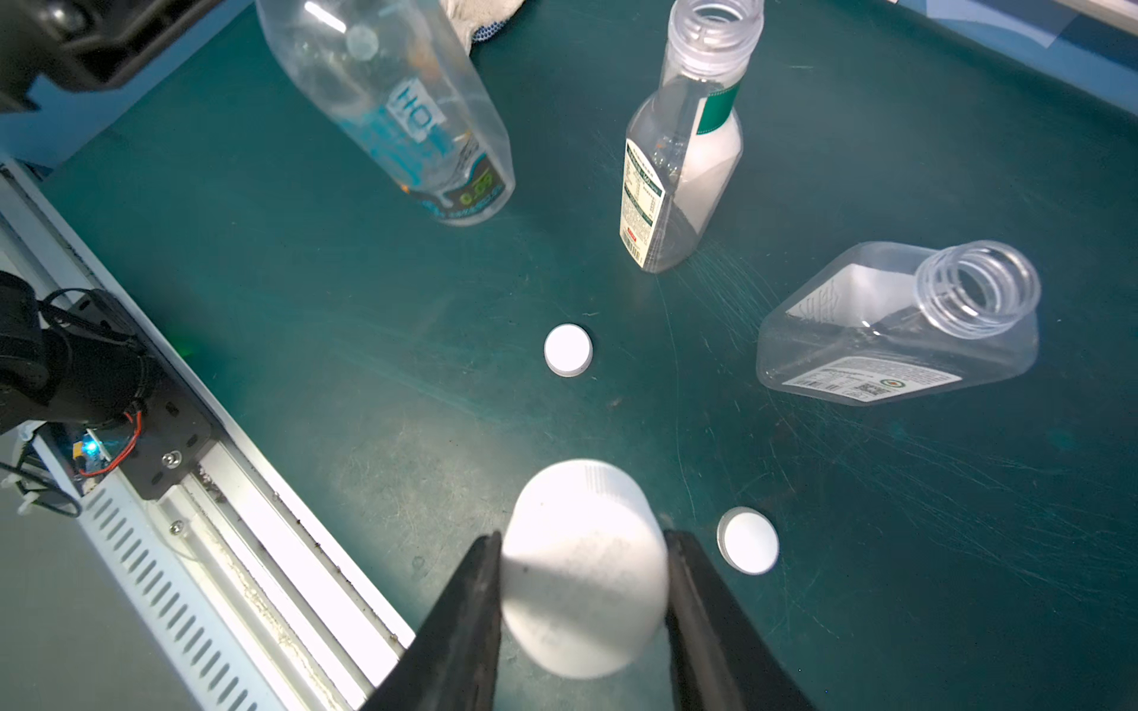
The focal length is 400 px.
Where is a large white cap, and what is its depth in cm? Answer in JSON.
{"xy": [585, 567], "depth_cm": 8.1}
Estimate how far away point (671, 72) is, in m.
0.208
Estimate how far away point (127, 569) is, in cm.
31.0
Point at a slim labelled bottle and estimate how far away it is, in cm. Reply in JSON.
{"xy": [683, 154], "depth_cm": 23.3}
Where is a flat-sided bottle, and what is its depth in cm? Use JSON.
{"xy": [894, 331], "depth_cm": 19.9}
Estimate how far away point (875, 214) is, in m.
0.366
